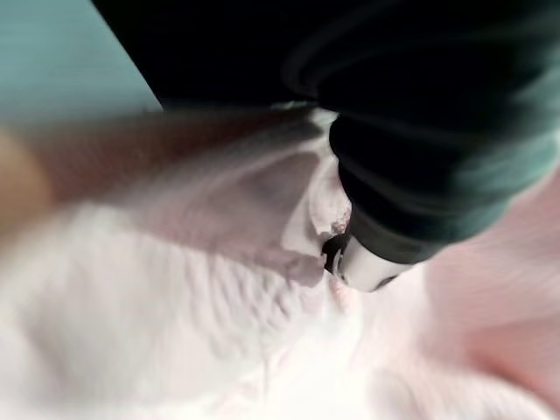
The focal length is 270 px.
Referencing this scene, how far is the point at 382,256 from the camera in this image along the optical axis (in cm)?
9.1

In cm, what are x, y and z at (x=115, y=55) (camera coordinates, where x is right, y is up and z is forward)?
(-10.3, 10.3, 16.6)

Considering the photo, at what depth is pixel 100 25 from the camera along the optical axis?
16.5 cm

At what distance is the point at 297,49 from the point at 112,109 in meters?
0.15

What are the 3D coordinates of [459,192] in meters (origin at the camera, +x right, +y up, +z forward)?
(0.040, 0.008, 0.063)

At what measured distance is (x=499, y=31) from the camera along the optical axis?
4.2 centimetres

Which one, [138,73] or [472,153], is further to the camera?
[138,73]

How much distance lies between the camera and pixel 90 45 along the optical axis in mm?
165

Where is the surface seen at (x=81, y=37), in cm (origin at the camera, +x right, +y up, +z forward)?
(-12.3, 11.4, 16.5)

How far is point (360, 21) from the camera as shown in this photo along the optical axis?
0.172 feet

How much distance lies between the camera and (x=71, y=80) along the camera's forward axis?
16.6cm

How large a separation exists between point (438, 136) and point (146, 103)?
0.553 feet

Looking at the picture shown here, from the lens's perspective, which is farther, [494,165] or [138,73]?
[138,73]

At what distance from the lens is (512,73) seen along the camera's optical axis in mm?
45

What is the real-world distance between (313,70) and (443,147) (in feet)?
0.12

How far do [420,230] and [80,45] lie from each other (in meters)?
0.21

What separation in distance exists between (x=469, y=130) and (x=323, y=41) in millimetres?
35

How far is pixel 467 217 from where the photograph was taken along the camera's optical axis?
7.1 centimetres

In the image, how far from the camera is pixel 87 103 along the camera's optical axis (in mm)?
167

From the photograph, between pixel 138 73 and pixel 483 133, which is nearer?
pixel 483 133
